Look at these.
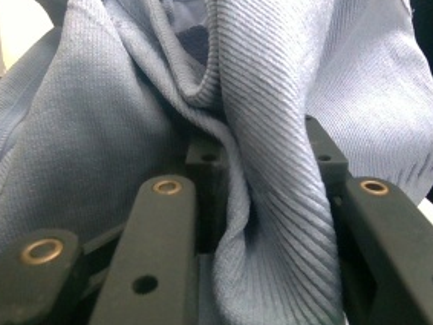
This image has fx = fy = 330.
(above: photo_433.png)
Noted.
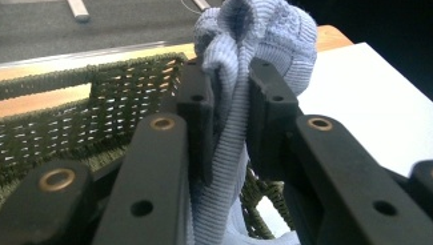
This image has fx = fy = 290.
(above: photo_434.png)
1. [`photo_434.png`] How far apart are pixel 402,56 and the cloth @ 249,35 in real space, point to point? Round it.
56 inches
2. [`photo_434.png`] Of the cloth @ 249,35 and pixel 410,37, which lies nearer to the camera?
the cloth @ 249,35
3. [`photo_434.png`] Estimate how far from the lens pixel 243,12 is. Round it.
4 inches
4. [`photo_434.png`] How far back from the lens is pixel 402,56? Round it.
49 inches
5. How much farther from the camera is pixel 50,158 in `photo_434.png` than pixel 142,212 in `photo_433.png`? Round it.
8 inches
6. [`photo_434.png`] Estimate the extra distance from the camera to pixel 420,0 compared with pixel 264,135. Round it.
43 inches
